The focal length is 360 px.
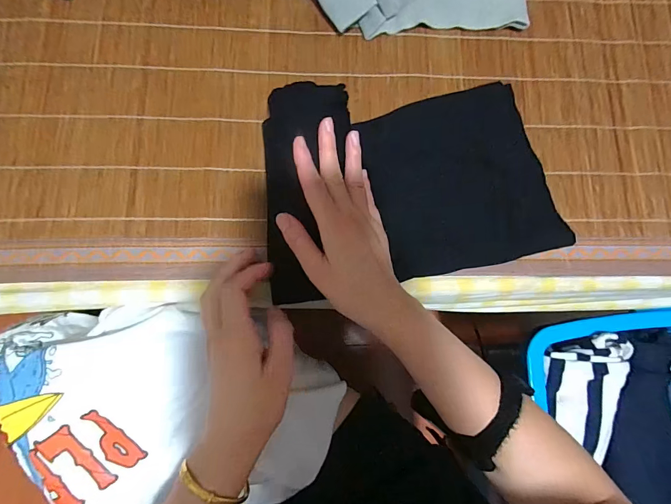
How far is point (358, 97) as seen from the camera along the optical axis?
370 millimetres

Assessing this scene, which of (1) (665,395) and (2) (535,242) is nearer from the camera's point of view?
(2) (535,242)

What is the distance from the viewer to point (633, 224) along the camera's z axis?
1.166 ft

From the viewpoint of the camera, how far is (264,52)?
37.1 cm

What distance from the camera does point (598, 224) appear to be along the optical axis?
35.5cm

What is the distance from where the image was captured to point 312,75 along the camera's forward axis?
369mm

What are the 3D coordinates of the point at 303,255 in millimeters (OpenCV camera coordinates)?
(-25, 3, 293)

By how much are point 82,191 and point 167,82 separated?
130mm

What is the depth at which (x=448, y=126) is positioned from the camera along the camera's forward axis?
359 millimetres

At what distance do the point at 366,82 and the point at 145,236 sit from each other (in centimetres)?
26.0

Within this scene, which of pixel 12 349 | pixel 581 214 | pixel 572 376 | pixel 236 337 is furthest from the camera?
pixel 572 376

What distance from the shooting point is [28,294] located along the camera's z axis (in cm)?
31.9

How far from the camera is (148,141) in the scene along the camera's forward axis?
34.2 cm

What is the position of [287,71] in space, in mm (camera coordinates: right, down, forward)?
(-49, -183, 369)

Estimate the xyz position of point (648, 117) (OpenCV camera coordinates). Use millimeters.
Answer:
(325, -139, 378)

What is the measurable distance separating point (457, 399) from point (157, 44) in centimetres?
42.6

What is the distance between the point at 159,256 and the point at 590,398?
20.93 inches

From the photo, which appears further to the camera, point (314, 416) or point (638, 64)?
point (638, 64)

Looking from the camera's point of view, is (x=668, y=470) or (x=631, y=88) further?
(x=668, y=470)

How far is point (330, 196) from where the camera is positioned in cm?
29.7

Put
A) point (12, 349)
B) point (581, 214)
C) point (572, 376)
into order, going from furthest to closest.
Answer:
point (572, 376), point (581, 214), point (12, 349)

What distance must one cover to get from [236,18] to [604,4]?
397 millimetres

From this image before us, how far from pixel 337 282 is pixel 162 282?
16.4 centimetres
